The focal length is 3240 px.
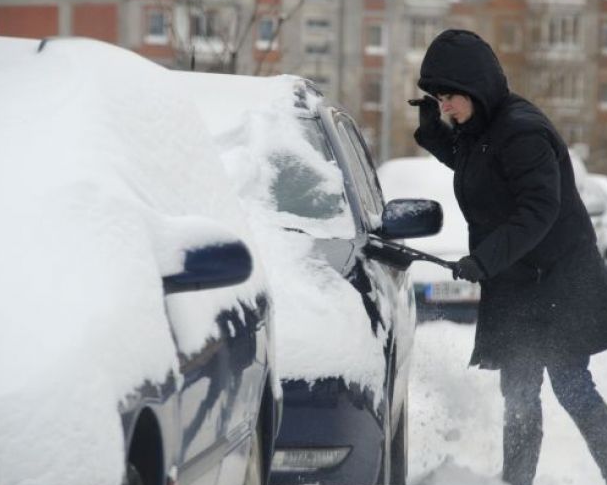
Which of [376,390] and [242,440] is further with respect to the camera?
[376,390]

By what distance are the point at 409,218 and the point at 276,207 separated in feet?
1.74

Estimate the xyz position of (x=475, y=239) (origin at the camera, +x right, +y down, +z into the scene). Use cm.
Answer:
(65, -1, 1226)

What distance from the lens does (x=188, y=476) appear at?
6832 mm

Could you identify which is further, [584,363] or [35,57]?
[584,363]

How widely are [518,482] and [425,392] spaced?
2682mm

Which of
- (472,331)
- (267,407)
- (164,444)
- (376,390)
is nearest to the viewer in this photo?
(164,444)

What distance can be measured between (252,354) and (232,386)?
0.55 meters

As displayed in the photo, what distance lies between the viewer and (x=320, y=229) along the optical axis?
1187 cm

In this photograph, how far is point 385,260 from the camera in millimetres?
11941

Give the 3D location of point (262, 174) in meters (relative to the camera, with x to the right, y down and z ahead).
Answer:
(-0.16, -0.26, 12.32)

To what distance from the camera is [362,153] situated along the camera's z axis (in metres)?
14.0

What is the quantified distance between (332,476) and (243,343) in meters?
3.15

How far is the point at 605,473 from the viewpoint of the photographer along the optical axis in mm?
12012

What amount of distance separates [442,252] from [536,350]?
12437 mm

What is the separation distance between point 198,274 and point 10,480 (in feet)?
5.28

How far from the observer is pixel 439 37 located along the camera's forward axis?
1200 cm

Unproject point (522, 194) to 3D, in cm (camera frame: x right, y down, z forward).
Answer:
(79, -17, 1166)

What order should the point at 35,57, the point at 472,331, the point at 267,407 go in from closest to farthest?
the point at 35,57 → the point at 267,407 → the point at 472,331

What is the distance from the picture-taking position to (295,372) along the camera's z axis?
35.8ft

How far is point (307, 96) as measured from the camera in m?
13.1

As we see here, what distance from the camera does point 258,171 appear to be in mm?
12330

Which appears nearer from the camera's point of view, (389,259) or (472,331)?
(389,259)
